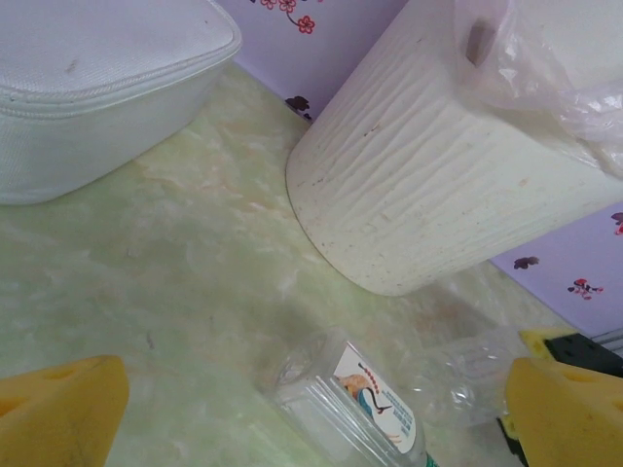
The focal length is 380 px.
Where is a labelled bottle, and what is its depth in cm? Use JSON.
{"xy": [332, 394], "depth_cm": 23.7}
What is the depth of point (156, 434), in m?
0.213
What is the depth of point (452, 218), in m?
0.296
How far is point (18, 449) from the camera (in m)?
0.061
